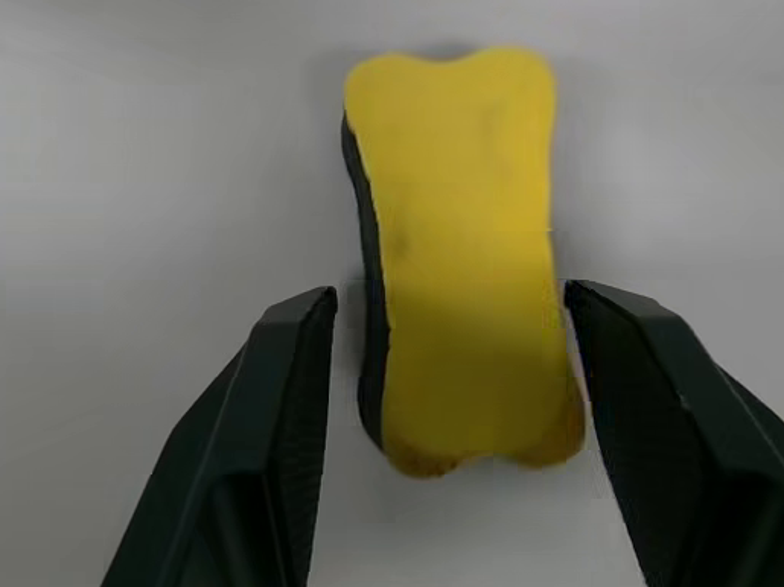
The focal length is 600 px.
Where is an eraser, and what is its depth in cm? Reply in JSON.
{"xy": [466, 256], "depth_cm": 9.8}
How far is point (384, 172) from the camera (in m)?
0.100
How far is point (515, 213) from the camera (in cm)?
10.0
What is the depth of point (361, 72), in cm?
10.5
